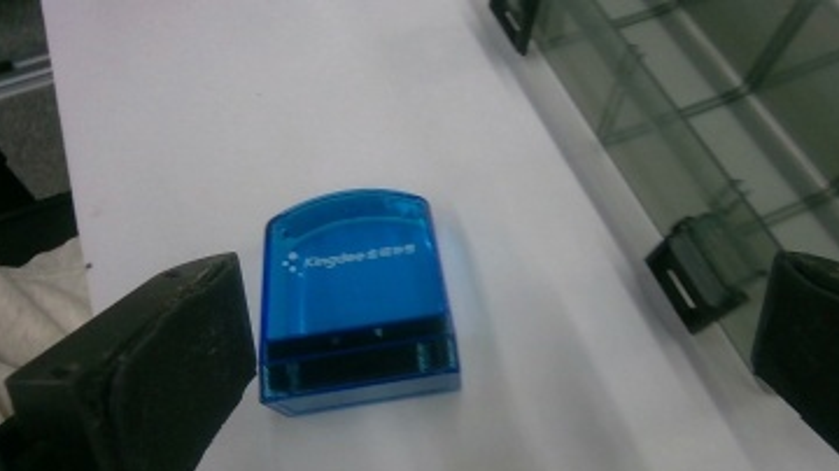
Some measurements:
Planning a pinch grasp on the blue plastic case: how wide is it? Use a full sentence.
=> The real width of the blue plastic case is roughly 48 mm.
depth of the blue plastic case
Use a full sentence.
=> The estimated depth of the blue plastic case from the camera is 134 mm.
